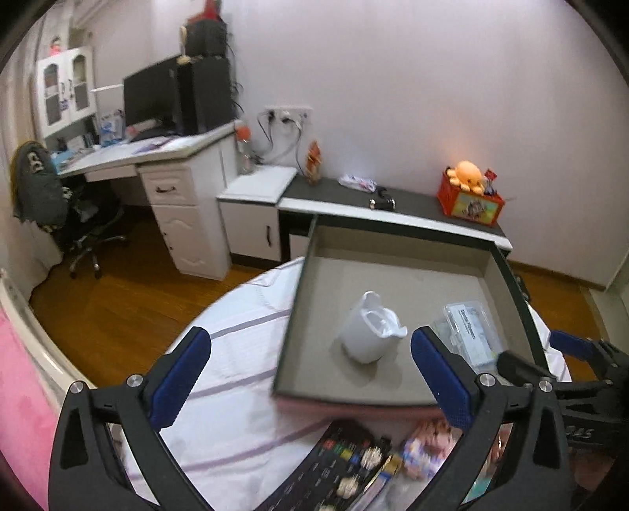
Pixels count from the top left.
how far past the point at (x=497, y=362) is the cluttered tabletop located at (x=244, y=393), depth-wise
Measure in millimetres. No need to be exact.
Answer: About 80 mm
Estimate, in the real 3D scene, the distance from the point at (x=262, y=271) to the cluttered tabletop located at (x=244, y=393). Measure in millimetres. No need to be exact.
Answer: About 1138 mm
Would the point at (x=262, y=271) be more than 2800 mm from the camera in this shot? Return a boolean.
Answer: False
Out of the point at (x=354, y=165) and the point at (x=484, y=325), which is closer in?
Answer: The point at (x=484, y=325)
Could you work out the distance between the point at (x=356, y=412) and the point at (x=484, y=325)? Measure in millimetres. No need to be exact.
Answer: About 172 mm
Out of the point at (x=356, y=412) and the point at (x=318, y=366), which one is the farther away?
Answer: The point at (x=318, y=366)
